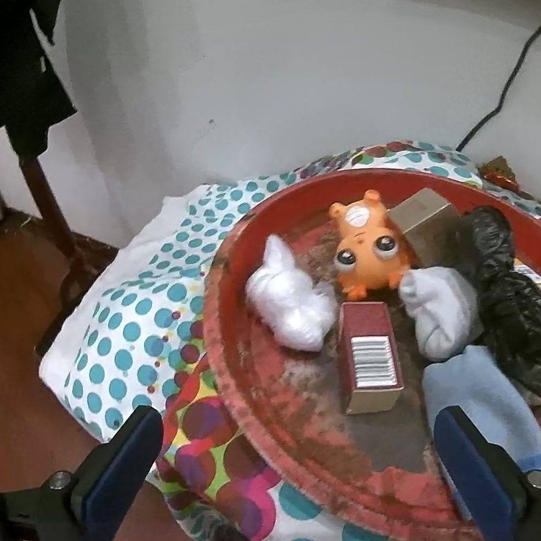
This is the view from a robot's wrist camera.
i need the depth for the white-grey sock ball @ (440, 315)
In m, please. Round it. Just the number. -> 0.18
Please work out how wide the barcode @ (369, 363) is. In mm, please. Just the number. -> 22
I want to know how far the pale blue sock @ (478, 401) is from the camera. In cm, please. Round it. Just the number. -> 15
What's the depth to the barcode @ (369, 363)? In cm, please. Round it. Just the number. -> 18
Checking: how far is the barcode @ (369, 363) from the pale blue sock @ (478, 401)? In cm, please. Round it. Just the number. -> 6
